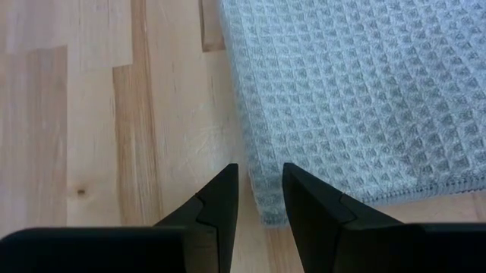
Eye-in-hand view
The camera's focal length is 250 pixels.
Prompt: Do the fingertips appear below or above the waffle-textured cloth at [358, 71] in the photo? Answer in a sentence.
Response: In the photo, the fingertips are below the waffle-textured cloth at [358, 71].

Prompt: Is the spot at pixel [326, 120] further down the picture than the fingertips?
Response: No.

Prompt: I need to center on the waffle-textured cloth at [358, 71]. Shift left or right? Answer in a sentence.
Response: The waffle-textured cloth at [358, 71] is positioned to the gripper's right.

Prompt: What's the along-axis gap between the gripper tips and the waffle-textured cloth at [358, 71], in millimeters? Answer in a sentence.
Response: In the pointing direction, the distance still to close between the jaws and the waffle-textured cloth at [358, 71] is 39 mm.

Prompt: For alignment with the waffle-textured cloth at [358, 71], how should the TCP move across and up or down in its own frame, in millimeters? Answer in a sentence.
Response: To center the waffle-textured cloth at [358, 71] on the tool axis, the gripper moves 52 mm to the right and 41 mm up.

